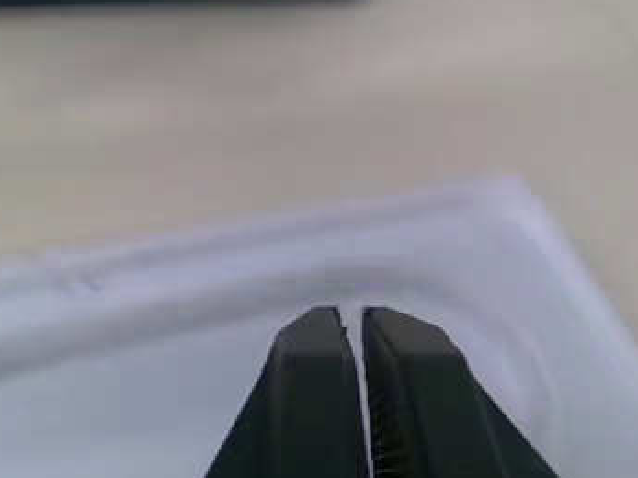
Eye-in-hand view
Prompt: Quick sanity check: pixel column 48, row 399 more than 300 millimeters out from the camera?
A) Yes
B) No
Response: B

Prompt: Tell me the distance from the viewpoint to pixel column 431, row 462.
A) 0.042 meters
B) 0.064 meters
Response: B

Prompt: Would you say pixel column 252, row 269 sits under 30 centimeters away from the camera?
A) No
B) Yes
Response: B

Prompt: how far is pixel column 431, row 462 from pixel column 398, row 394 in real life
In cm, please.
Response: 0.9 centimeters

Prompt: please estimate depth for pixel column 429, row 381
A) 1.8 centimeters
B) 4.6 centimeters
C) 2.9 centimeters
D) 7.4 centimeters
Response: D

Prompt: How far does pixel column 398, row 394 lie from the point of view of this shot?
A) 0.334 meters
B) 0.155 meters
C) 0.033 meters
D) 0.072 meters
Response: D

